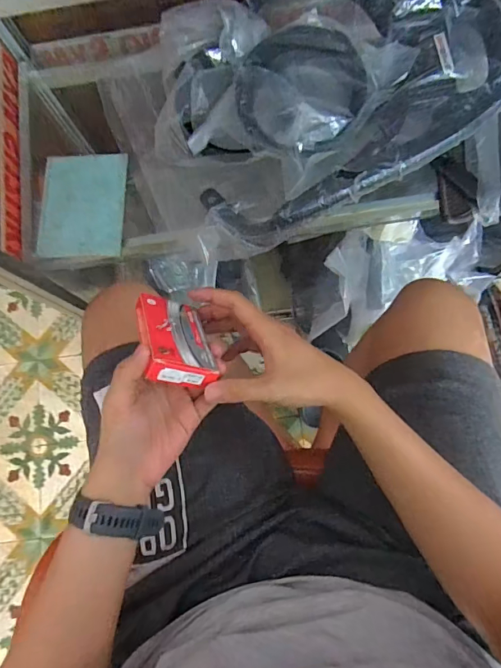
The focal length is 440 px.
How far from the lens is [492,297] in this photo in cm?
80.0

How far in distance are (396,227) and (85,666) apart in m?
0.764

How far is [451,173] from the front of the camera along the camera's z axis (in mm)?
562

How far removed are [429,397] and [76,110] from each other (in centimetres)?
78.1

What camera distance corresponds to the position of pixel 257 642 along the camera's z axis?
1.064 ft

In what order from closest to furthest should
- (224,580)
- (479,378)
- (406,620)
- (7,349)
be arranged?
(406,620), (224,580), (479,378), (7,349)

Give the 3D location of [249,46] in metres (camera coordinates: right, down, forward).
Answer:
(-0.001, -0.355, 0.541)

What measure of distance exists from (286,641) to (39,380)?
0.882 meters

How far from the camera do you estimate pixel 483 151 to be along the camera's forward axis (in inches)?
21.50

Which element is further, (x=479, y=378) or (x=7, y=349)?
(x=7, y=349)

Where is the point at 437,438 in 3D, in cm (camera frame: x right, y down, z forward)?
(19.1, 10.7, 44.8)

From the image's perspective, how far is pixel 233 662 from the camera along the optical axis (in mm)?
304

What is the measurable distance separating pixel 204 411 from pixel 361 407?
0.137 m

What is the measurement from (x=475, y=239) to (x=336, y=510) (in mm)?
594

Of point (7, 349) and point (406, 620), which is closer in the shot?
point (406, 620)

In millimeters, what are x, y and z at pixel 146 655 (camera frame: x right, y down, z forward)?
(-92, 284, 387)

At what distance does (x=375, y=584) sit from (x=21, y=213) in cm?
62.9

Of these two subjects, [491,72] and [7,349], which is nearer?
[491,72]

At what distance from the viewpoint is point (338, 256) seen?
78.5 centimetres

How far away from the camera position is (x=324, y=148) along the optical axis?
523 mm

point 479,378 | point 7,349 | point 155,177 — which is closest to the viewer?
point 479,378

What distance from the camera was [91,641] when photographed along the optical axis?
0.329m

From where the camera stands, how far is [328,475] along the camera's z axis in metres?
0.488
